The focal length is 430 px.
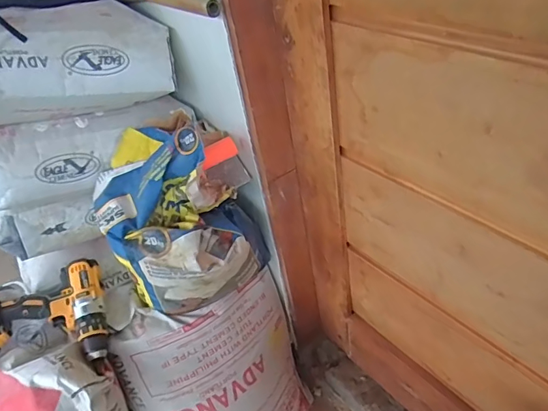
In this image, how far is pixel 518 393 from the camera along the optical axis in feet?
2.075

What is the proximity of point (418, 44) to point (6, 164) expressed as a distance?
0.611 meters

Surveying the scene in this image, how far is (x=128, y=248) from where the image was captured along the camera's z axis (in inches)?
27.59

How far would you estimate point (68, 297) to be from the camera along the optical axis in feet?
2.654

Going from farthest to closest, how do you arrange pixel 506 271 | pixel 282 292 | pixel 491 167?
1. pixel 282 292
2. pixel 506 271
3. pixel 491 167

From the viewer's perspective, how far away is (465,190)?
0.518m

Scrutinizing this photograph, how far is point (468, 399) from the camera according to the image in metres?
0.756

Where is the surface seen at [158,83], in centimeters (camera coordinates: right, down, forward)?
(-19.5, -20.9, 74.7)

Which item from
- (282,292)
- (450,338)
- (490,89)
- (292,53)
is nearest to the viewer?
(490,89)

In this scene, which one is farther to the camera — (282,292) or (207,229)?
(282,292)

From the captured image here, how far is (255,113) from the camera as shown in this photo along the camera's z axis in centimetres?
69.3

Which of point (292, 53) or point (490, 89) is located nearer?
point (490, 89)

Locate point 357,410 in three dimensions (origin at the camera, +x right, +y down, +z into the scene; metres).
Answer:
(0.204, 0.492, 1.032)

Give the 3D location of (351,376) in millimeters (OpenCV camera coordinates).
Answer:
(197, 427, 1073)

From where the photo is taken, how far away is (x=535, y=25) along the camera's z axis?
35.5cm

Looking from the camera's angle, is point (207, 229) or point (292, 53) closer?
point (292, 53)

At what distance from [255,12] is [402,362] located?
0.715 metres

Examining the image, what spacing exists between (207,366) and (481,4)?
0.747 m

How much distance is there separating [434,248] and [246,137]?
351mm

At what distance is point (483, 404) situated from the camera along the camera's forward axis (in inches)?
28.53

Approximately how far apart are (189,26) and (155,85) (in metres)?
0.121

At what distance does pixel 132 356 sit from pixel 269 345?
0.280 m

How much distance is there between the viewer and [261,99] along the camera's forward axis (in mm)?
688
